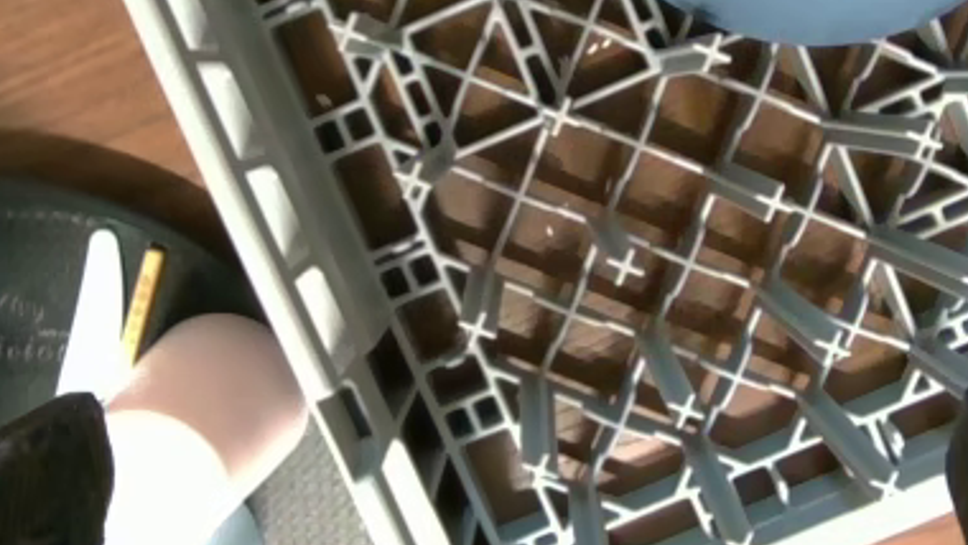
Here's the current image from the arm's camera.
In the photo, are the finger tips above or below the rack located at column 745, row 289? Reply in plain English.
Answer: In the photo, the finger tips are below the rack located at column 745, row 289.
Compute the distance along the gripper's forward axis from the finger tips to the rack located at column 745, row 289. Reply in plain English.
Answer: Moving straight along its axis, the tool tip reaches the level of the rack located at column 745, row 289 after 9.3 inches.
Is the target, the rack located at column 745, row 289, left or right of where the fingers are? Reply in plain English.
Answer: To reach the rack located at column 745, row 289, the hand has to go right.
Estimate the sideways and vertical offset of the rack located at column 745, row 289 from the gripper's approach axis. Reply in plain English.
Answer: The sideways and vertical offset from the gripper's axis to the rack located at column 745, row 289 is 3.7 inches to the right and 5.2 inches down.
